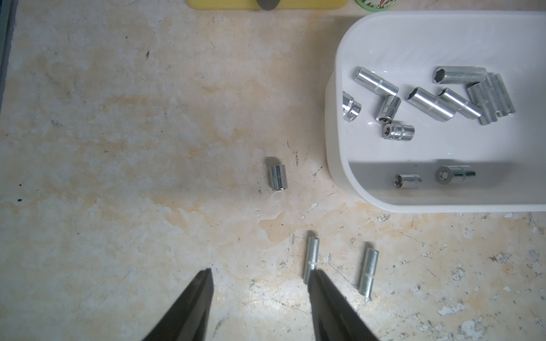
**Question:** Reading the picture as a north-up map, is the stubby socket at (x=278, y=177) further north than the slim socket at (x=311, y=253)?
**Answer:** Yes.

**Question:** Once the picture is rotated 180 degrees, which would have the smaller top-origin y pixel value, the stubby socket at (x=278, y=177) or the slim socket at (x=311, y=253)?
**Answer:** The slim socket.

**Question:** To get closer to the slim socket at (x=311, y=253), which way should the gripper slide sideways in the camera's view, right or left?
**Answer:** Right.

